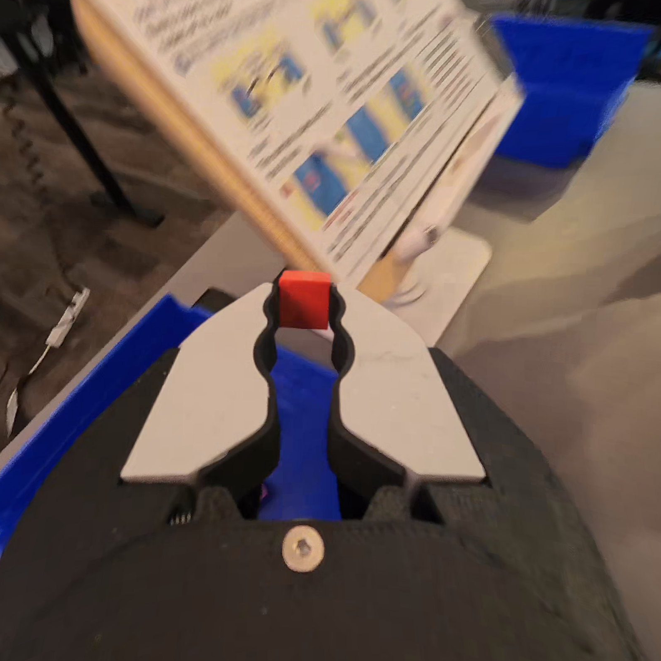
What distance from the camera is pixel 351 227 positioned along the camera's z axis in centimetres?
20.9

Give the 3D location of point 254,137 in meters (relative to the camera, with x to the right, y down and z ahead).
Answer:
(-0.042, -0.104, 0.172)

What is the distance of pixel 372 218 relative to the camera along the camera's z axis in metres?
0.220

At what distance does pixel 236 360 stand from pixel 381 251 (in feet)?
0.521

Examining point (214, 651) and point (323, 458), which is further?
point (323, 458)

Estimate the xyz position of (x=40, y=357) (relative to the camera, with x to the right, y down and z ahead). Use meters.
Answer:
(-1.235, 0.110, 1.335)

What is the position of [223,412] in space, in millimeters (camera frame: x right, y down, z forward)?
(-24, 18, 74)

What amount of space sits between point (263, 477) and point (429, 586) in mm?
39

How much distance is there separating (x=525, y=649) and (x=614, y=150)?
0.694 m

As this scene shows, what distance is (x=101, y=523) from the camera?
0.054 metres

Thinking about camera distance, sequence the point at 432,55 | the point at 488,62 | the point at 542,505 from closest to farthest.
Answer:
the point at 542,505 → the point at 432,55 → the point at 488,62

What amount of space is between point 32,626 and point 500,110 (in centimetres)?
37.4

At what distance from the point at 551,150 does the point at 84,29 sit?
1.851 feet

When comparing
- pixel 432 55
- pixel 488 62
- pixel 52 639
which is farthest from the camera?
pixel 488 62

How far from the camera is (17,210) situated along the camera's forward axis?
1.872 m

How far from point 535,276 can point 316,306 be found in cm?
37.9

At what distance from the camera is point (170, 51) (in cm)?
14.8

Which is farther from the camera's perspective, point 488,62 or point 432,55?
point 488,62

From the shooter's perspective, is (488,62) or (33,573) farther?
(488,62)

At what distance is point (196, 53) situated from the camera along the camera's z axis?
155 millimetres

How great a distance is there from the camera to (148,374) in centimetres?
8.2

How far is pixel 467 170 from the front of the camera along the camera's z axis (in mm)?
250

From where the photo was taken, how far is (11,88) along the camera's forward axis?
2.785m
